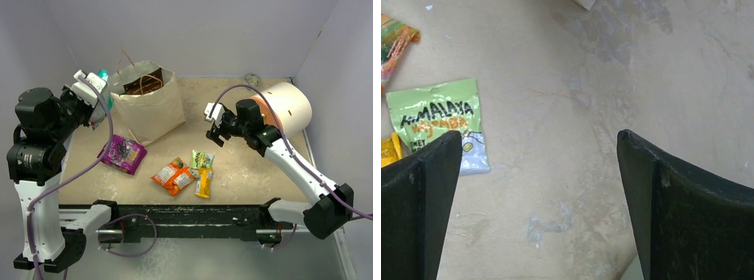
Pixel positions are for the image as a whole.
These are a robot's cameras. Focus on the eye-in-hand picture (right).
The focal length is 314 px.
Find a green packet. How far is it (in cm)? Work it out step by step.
Position in the image: (436, 118)
Edge pixels: (400, 137), (480, 124)
Size in pixels = √((480 − 400)² + (137 − 124)²) = 81 px
Physical size ≈ 8.0 cm
Depth = focal length × physical size / size in pixels = 314 × 8.0 / 81 = 31.0 cm
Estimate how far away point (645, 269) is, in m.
0.11
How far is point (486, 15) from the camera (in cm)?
35.6
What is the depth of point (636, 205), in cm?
12.1
